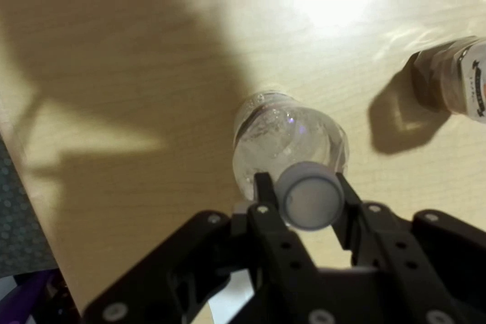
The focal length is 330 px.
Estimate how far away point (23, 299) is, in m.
1.031
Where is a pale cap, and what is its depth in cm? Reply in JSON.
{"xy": [311, 205], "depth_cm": 15.0}
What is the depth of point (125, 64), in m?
0.314
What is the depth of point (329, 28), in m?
0.308
